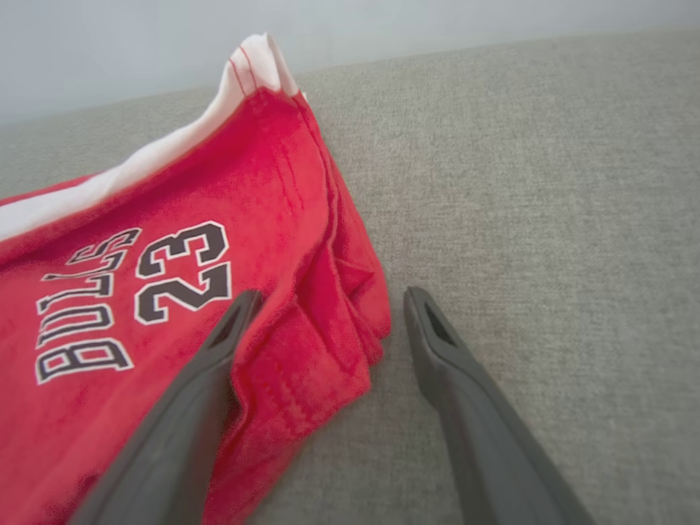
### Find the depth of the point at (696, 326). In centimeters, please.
8.3 cm.

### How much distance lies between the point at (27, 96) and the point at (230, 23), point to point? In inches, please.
11.5 in.

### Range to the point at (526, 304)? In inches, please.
3.8 in.

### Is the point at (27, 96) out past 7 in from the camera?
Yes.

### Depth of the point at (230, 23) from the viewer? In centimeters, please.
33.7 cm.

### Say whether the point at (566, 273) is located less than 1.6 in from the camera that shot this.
No.

